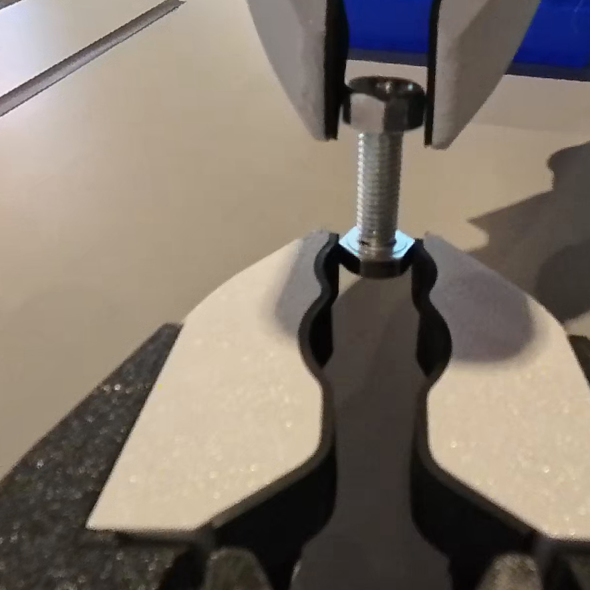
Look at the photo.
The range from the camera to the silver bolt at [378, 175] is 113 millimeters.
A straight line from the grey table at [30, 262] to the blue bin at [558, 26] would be 429 millimeters long.
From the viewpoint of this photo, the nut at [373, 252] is 123 millimeters away.
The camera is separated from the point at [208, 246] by 315 millimeters.
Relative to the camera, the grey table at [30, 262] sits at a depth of 320 millimeters.
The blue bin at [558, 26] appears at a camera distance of 417 millimeters.
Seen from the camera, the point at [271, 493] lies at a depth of 69 millimeters.
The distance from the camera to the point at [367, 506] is 199 millimeters.
